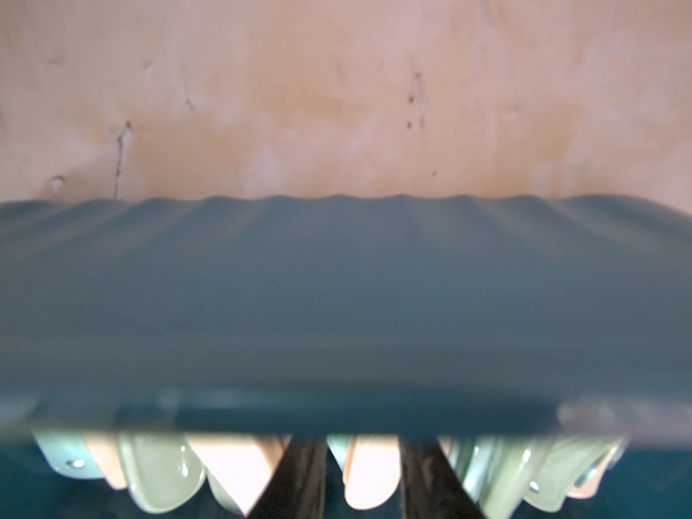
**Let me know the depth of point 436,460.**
0.067 m

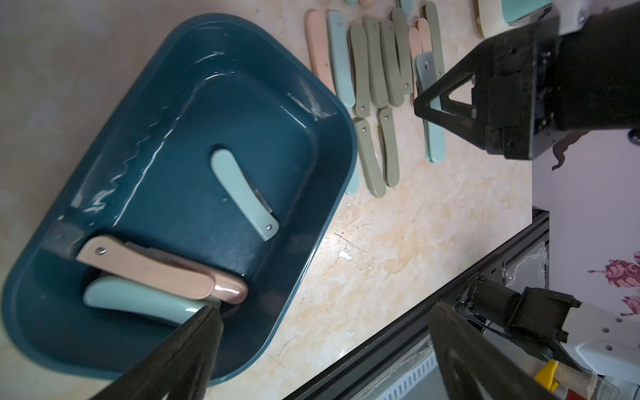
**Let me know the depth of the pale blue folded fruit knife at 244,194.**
0.219 m

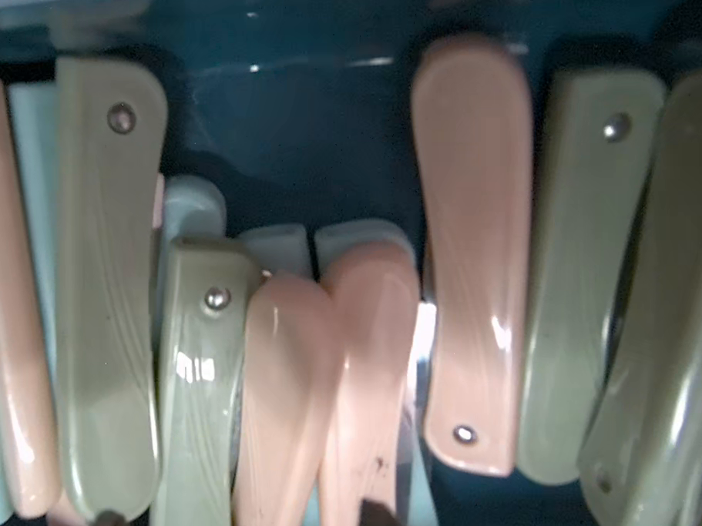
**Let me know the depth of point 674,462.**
0.131 m

